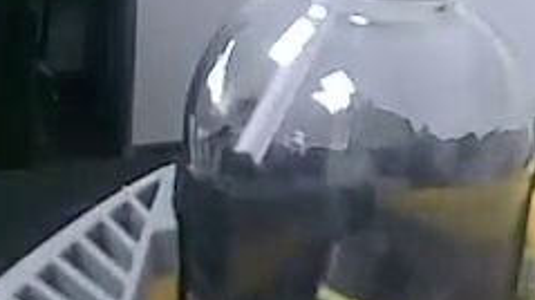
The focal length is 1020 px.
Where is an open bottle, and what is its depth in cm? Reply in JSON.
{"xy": [348, 153], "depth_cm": 11.0}
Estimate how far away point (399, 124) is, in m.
0.111
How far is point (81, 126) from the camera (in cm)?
195.9
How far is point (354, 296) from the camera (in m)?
0.114
